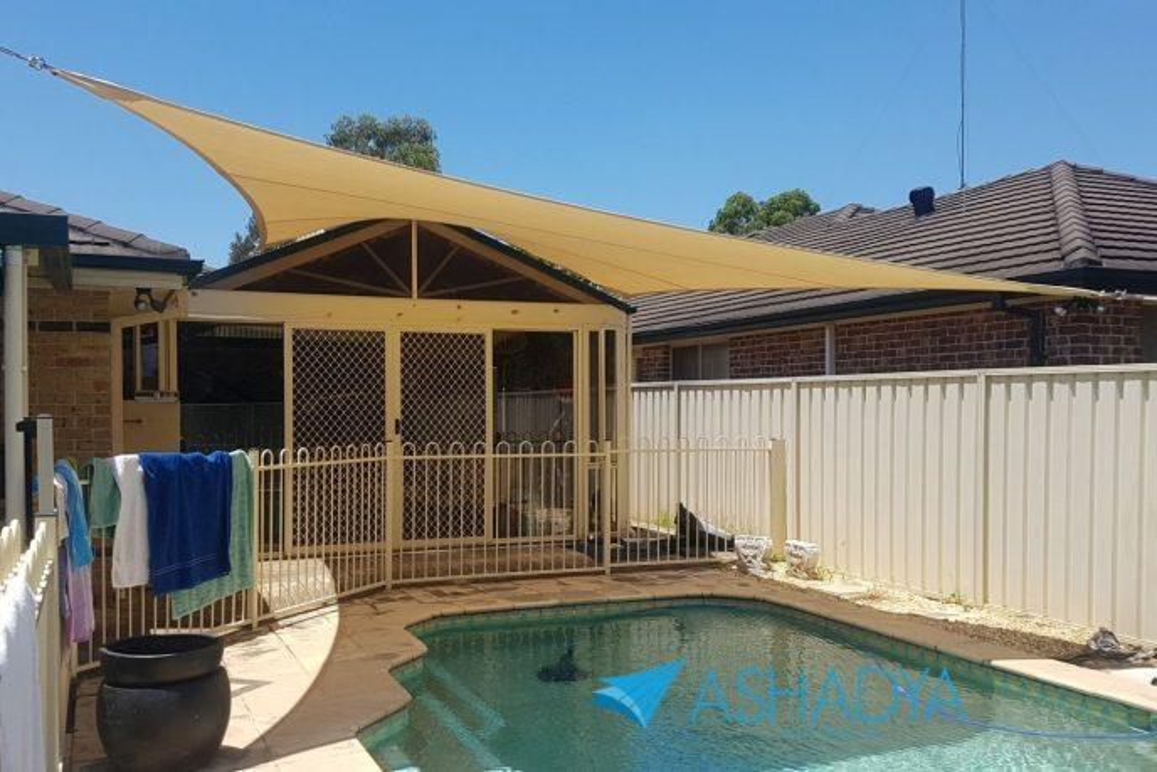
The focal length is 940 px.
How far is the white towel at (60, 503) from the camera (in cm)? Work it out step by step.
Opposite edges: (58, 474), (64, 539)
True size ≈ 38.6 cm
Apparent size = sqrt((64 - 58)^2 + (539 - 474)^2) = 65 px
Distance = focal length * true size / apparent size = 940 * 38.6 / 65 = 558.2 cm
